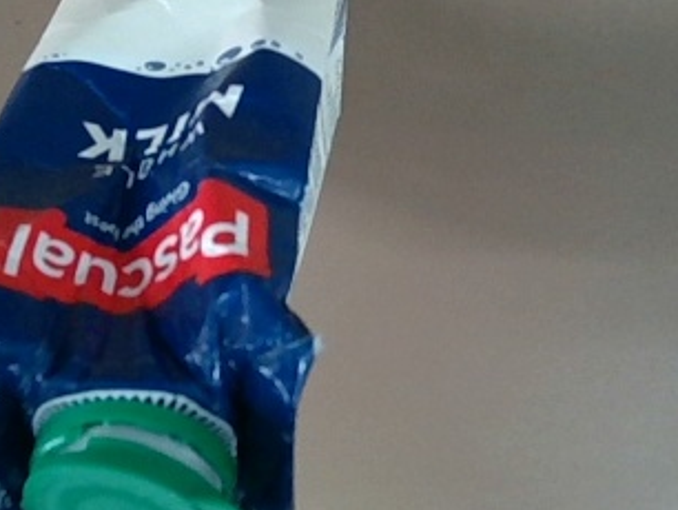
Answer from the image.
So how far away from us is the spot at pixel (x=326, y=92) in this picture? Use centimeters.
17.4
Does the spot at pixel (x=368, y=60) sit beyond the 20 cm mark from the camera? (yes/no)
Yes
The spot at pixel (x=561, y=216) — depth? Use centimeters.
32.0
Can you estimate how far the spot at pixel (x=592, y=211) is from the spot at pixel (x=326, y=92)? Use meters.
0.174
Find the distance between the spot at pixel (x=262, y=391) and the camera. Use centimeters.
11.2
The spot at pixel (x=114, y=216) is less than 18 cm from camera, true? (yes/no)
Yes
